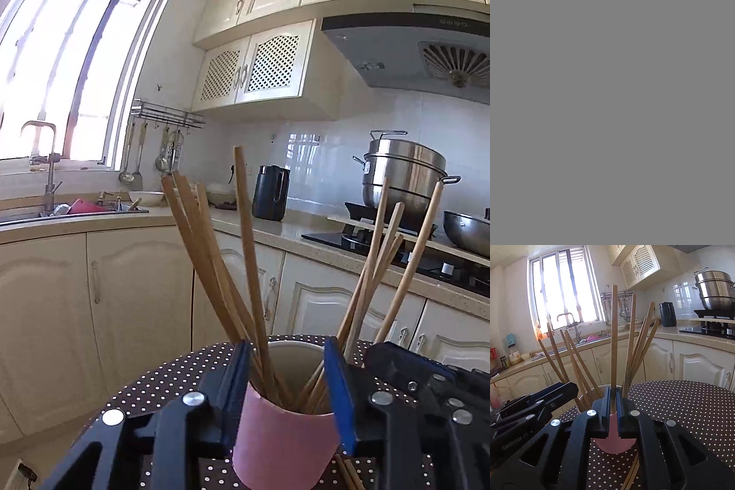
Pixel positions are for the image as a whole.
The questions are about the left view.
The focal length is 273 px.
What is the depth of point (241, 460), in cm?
16.6
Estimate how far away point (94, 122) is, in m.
0.954
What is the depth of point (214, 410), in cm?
7.4
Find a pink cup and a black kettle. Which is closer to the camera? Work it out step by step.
Pink cup: at (283, 451), depth ~ 14.0 cm
Black kettle: at (271, 192), depth ~ 107.5 cm
Comparison: 14.0 < 107.5
Closer to the camera: pink cup
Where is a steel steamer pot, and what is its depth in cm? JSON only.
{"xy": [407, 177], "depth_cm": 72.0}
